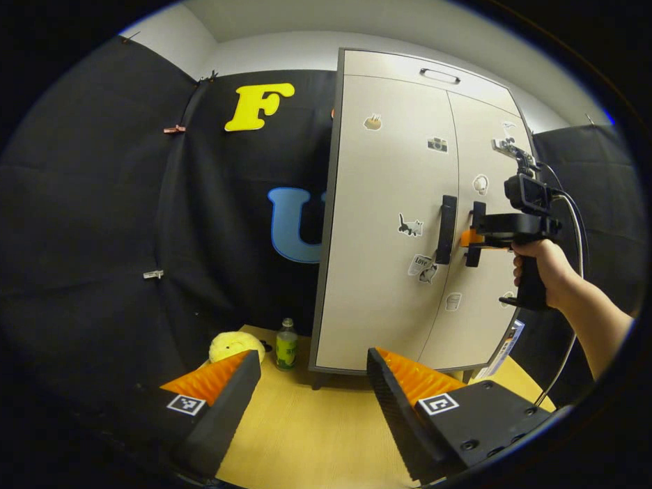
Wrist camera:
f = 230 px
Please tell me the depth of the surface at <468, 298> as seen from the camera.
Around 42.5 cm

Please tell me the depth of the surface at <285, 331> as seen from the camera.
Around 61.2 cm

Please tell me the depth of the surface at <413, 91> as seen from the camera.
Around 37.8 cm

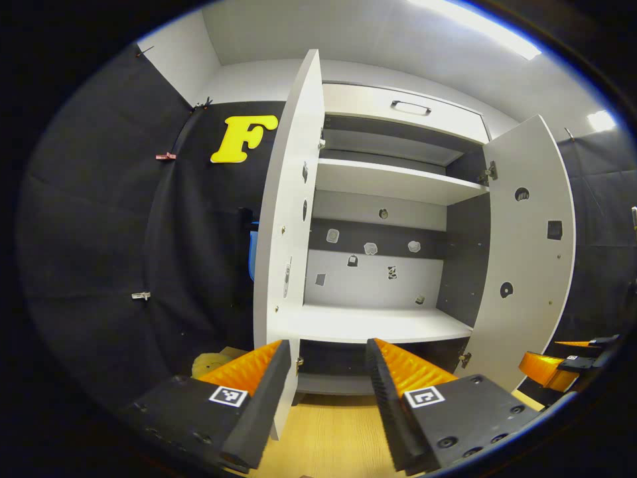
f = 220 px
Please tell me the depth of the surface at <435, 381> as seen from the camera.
Around 6.8 cm

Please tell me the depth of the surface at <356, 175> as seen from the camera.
Around 51.3 cm

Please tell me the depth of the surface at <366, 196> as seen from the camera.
Around 68.8 cm

